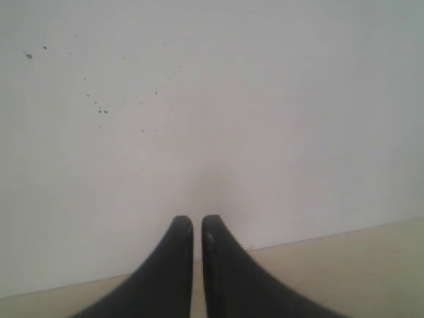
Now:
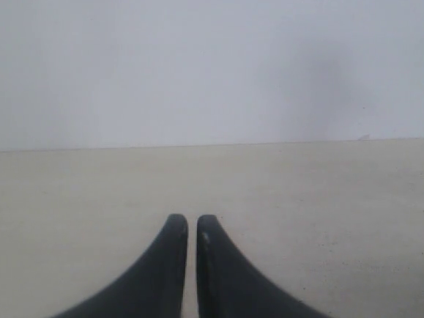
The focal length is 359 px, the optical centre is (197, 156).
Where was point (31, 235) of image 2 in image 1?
out of view
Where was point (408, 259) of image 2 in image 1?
out of view
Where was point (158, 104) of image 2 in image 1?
[43, 246]
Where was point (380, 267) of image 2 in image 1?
out of view
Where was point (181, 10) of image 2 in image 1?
[66, 159]
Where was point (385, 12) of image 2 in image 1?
[247, 154]
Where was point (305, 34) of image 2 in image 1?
[184, 173]
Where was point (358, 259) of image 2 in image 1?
out of view
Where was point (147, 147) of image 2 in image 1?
[30, 290]
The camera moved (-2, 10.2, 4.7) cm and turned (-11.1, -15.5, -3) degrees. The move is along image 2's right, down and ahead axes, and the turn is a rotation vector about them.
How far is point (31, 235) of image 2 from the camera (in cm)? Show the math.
Match in image 1: out of view, so can't triangulate
Estimated depth ≈ 43.3 cm
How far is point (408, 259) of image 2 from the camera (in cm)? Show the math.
Match in image 1: out of view, so can't triangulate
Estimated depth ≈ 38.5 cm
